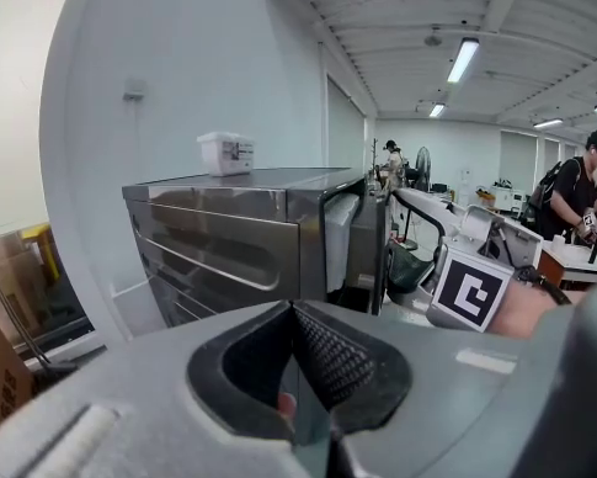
Need the closer of the washing machine @ (254, 238) and the point at (147, 291) to the camera. Answer in JSON.
=> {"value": "washing machine @ (254, 238)"}
camera to the point at (384, 76) longer than camera to the point at (371, 57)? Answer in JSON.
=> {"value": true}
Estimate the distance between the camera and the point at (352, 136). I need it in centimetres. Answer in JSON.
=> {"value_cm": 368}
Tell me the distance between the camera and the point at (128, 296). I need it in centimetres. Answer in JSON.
=> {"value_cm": 48}
Quick one: depth of the point at (314, 102)? I need it in centimetres. Answer in JSON.
=> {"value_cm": 167}
